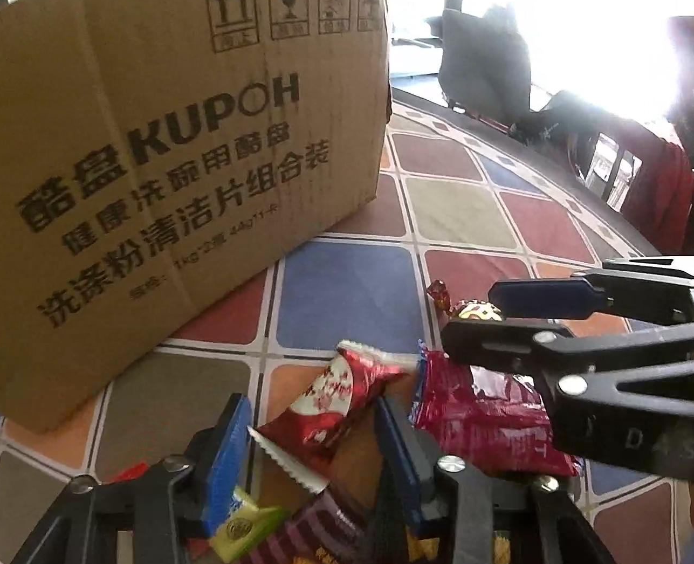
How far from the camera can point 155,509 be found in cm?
4.9

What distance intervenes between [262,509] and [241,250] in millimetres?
105

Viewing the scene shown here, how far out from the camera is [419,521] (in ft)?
0.20

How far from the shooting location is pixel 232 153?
0.11 m

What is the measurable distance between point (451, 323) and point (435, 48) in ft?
10.81

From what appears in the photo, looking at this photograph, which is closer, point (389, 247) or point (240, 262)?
point (240, 262)

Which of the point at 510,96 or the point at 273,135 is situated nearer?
the point at 273,135

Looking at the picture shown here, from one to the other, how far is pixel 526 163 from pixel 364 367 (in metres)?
0.28

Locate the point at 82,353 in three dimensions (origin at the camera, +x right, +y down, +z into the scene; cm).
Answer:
(-10.2, 2.5, 9.6)

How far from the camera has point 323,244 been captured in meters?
0.18

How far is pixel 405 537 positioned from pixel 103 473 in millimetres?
124

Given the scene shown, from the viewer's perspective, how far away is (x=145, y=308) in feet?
0.37

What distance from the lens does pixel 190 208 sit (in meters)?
0.11

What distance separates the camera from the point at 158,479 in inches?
2.31

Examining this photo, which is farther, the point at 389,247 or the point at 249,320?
the point at 389,247

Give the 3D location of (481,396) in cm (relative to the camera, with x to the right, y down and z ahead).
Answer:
(5.0, 4.0, 10.8)

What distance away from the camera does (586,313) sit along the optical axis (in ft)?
0.39
